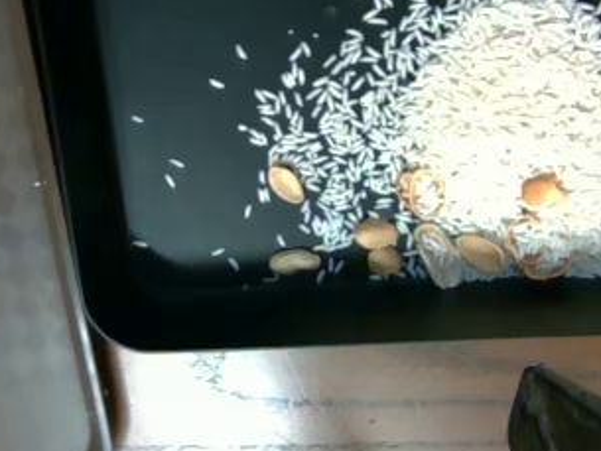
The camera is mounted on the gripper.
Between pixel [483, 117] and pixel [552, 434], the one closer to the camera is pixel [552, 434].
From where the picture was taken, pixel [363, 341] is about 25.3 centimeters away.
In the real scene, pixel [552, 434] and pixel [519, 292] are separated by 18.8 centimeters, point to point.
The straight-line distance between pixel [77, 428] and pixel [154, 2] is 20.5 centimeters.
